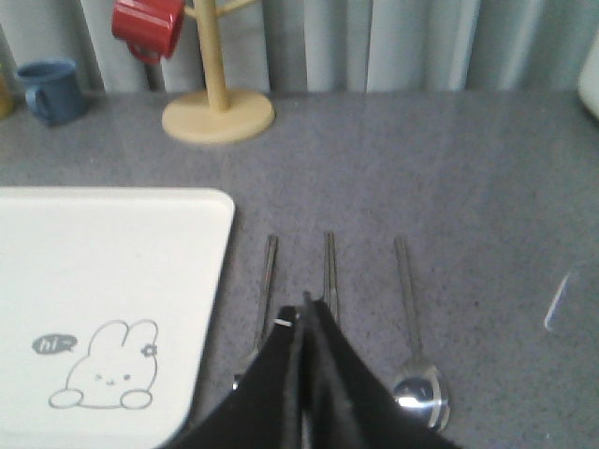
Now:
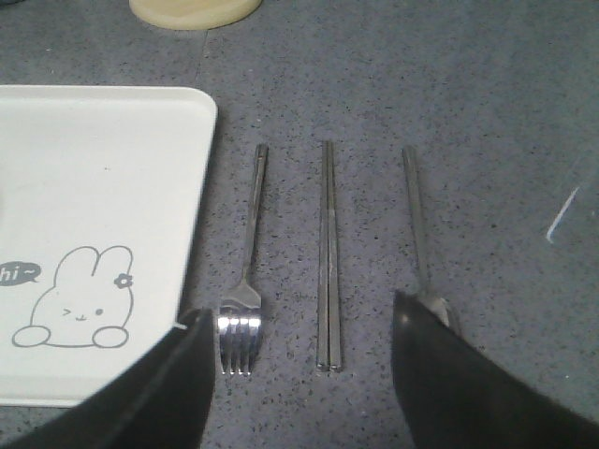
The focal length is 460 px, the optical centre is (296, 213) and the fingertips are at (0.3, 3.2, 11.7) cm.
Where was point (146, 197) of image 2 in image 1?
[171, 279]
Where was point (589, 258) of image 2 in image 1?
[562, 332]
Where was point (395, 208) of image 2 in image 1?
[389, 288]
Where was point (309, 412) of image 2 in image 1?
out of view
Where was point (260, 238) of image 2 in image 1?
[270, 314]
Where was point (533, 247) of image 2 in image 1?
[513, 322]
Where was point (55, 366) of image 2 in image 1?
[87, 425]
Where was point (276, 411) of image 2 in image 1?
out of view
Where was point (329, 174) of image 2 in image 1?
[331, 259]
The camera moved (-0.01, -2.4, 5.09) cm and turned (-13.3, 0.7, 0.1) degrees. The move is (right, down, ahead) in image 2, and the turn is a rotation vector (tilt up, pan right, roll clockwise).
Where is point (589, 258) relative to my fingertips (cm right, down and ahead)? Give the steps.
Match in image 1: (562, 332)
Lens distortion: small
With the camera's turn undone = (562, 332) rotated by (13.3, -0.7, -0.1) degrees = (546, 222)
Shift in x = 546 - 589 = -43 px
Pixels from centre = 546 - 296 = 250 px
Depth = (focal length * move right - pixels from centre * move ahead) / shift = (460 * (-0.01) - 250 * 5.09) / (-43) = (-4.6 - 1272.5) / (-43) = -1277.1 / (-43) = 29.7 cm
Right of the camera ~ 18.7 cm
Down from the camera ~ 2.9 cm
Offset = (right, down, depth) - fingertips = (18.7, 2.9, 29.7) - (0.3, 3.2, 11.7) = (18.4, -0.3, 18.0) cm
Between the fingers? no
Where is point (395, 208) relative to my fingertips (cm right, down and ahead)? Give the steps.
Match in image 1: (389, 288)
Lens distortion: small
With the camera's turn undone = (389, 288) rotated by (13.3, -0.7, -0.1) degrees = (382, 180)
Shift in y = 180 - 208 = -28 px
Pixels from centre = 180 - 213 = -33 px
Depth = (focal length * move down - pixels from centre * move ahead) / shift = (460 * (-2.4) - (-33) * 5.09) / (-28) = (-1104 - (-167.97)) / (-28) = -936.03 / (-28) = 33.4 cm
Right of the camera = (x - centre x) * depth / focal length = (395 - 296) * 33.4 / 460 = 7.2 cm
Down from the camera = (y - centre y) * depth / focal length = (208 - 213) * 33.4 / 460 = -0.4 cm
Offset = (right, down, depth) - fingertips = (7.2, -0.4, 33.4) - (0.3, 3.2, 11.7) = (6.9, -3.6, 21.7) cm
Between the fingers? no
